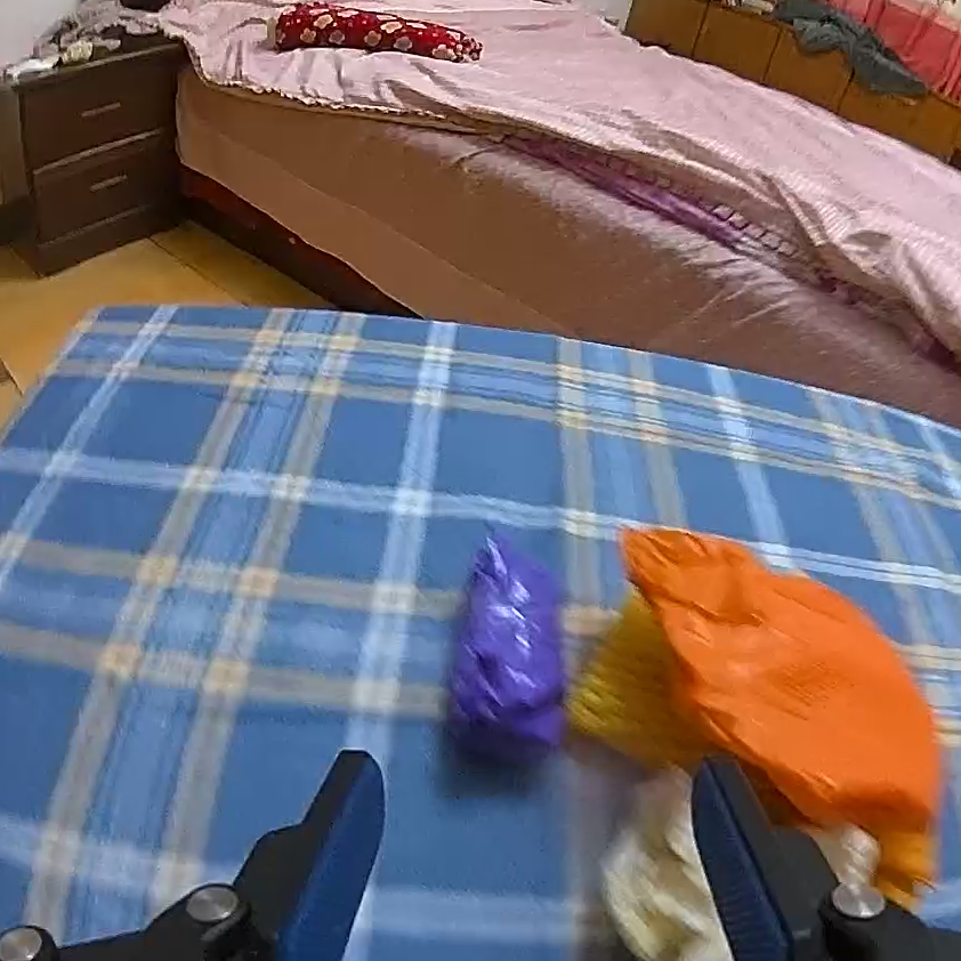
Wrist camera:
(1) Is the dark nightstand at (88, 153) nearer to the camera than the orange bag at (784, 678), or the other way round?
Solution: That would be the orange bag.
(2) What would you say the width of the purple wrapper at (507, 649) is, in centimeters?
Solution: Looks like 3.3 cm.
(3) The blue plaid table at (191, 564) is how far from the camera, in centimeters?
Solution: Roughly 22.5 cm.
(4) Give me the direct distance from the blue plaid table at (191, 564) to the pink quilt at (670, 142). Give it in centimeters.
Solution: I'd say 92.8 cm.
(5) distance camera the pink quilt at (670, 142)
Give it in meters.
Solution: Its depth is about 0.843 m.
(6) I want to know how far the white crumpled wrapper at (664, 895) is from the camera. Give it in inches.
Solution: 6.4 in from the camera.
